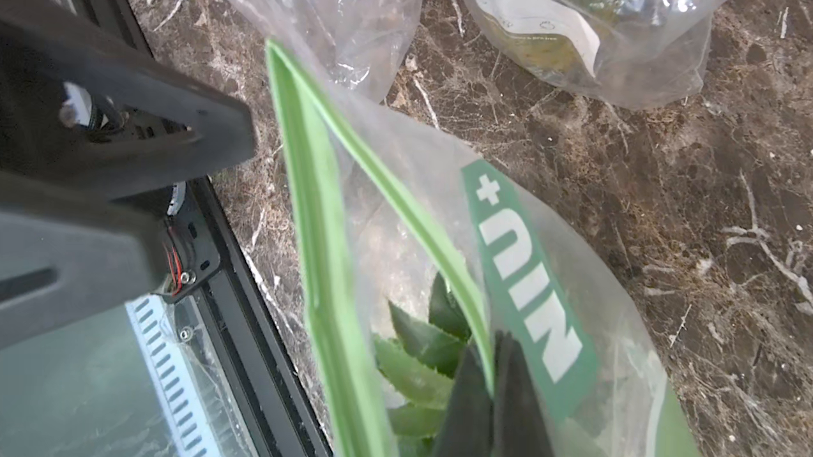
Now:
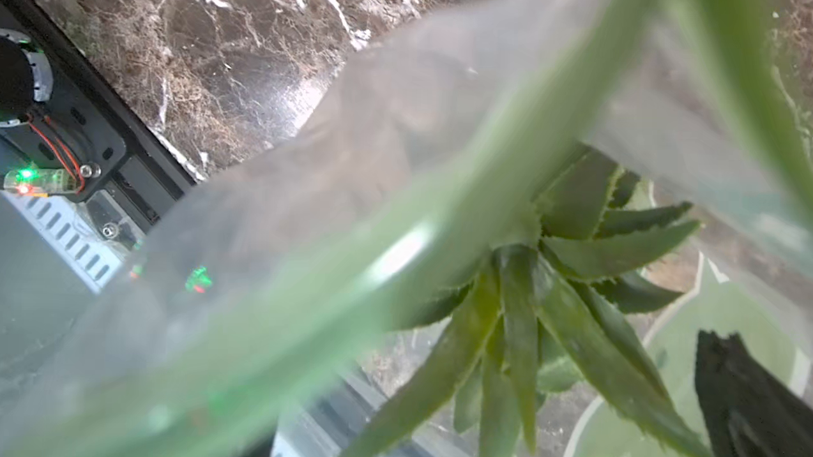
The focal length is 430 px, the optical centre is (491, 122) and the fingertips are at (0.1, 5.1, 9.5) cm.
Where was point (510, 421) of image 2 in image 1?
out of view
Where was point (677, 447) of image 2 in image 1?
out of view
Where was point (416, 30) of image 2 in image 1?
[468, 196]
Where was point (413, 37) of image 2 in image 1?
[464, 201]
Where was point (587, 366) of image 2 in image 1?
out of view
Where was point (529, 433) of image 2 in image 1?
out of view
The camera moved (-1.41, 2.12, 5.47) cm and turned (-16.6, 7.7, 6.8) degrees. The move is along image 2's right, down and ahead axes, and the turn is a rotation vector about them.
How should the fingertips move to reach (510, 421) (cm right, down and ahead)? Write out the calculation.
Match in image 1: out of view, so can't triangulate
Depth by eye ≈ 11.8 cm
Right of the camera ≈ 0.5 cm
Down from the camera ≈ 7.7 cm
Offset = (right, down, depth) − fingertips = (0.5, 7.7, 11.8) − (0.1, 5.1, 9.5) = (0.4, 2.6, 2.3) cm
Would the fingertips close on that exact spot? no
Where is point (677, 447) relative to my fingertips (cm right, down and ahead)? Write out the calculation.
Match in image 1: out of view, so can't triangulate
Depth by eye ≈ 10.4 cm
Right of the camera ≈ 4.5 cm
Down from the camera ≈ 7.3 cm
Offset = (right, down, depth) − fingertips = (4.5, 7.3, 10.4) − (0.1, 5.1, 9.5) = (4.4, 2.2, 0.9) cm
Would the fingertips close on that exact spot? no
